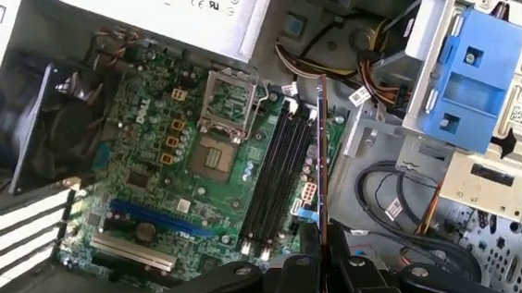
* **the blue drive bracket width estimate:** 45 mm
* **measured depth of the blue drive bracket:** 224 mm
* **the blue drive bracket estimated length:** 81 mm
